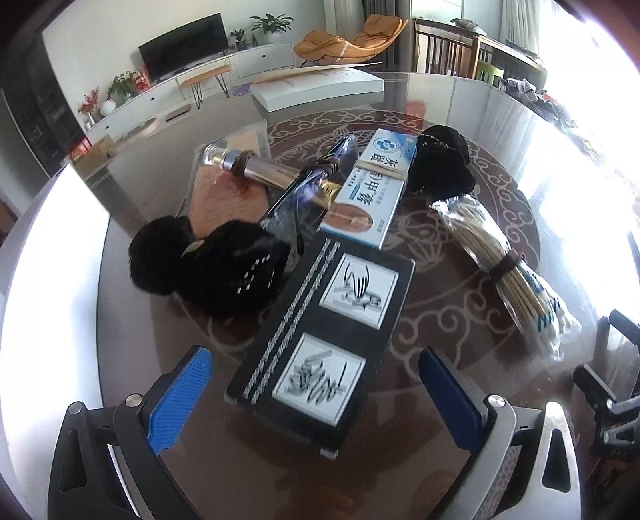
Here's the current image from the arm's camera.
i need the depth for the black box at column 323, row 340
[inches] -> 4.2 in.
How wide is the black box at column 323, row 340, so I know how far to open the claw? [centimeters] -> 5.6 cm.
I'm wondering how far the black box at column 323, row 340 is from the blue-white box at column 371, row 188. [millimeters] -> 115 mm.
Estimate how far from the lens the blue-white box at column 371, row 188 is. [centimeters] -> 16.5 cm.
